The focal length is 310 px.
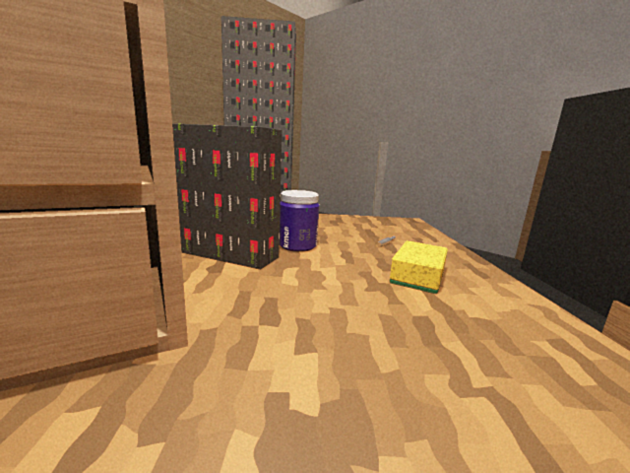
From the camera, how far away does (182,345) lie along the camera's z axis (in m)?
0.28

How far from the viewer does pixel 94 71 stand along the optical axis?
0.625ft

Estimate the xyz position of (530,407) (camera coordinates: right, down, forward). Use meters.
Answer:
(0.165, 0.131, 0.235)

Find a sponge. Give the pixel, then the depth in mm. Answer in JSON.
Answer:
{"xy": [418, 266], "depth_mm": 415}

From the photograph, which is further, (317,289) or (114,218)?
(317,289)

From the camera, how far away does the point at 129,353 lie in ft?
0.85

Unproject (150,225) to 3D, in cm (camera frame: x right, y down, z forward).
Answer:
(-21.1, -1.5, 39.3)

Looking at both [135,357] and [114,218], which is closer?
[114,218]

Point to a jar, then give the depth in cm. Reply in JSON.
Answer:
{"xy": [298, 221], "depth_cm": 52.7}

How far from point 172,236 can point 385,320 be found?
23.5cm

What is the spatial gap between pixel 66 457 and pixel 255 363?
5.07 inches

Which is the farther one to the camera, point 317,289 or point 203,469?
point 317,289

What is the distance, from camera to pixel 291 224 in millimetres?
530

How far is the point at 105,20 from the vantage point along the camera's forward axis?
7.34 inches

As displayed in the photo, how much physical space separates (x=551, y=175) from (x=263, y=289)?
2.71m

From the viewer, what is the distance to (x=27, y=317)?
20.8 centimetres

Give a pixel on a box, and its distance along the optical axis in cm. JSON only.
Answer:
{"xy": [228, 192], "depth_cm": 44.8}

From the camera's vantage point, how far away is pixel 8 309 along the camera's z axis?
202 mm

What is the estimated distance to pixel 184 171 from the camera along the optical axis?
0.47 m

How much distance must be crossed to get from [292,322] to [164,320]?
125mm
